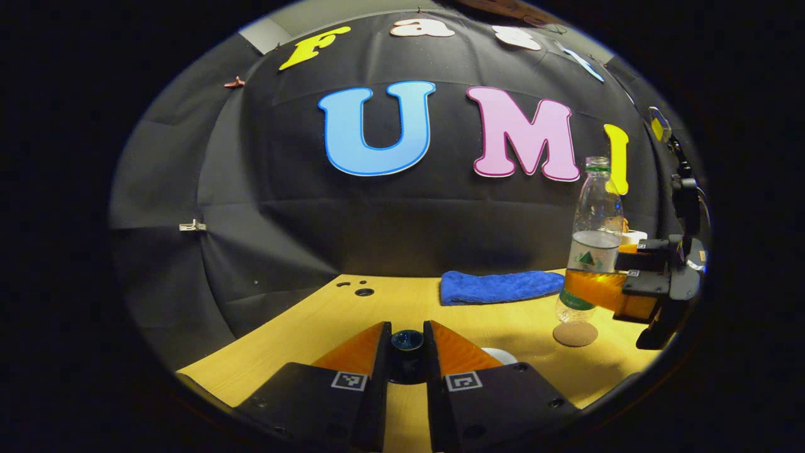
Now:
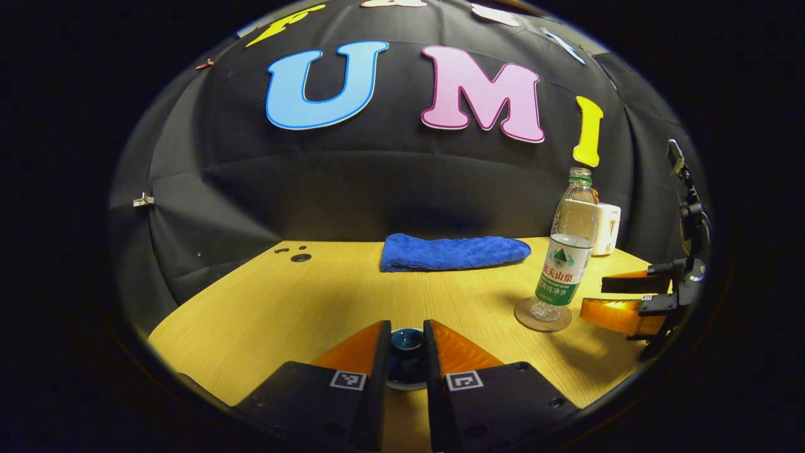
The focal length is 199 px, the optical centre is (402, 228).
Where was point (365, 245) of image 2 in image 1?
[422, 280]
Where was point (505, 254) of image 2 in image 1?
[547, 287]
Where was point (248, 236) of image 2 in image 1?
[308, 269]
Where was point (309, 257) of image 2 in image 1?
[372, 291]
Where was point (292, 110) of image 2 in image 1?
[354, 155]
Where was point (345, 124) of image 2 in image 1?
[406, 173]
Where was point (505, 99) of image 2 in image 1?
[544, 141]
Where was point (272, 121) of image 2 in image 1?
[335, 165]
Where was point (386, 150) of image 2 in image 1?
[444, 197]
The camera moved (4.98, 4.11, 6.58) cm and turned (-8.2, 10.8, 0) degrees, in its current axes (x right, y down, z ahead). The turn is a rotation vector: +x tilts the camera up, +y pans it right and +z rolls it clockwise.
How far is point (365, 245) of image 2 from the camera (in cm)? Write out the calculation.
Match in image 1: (422, 280)
Lens distortion: too large to triangulate
Depth by eye ≈ 53.6 cm
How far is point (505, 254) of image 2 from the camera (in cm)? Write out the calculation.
Match in image 1: (547, 287)
Lens distortion: too large to triangulate
Depth by eye ≈ 38.2 cm
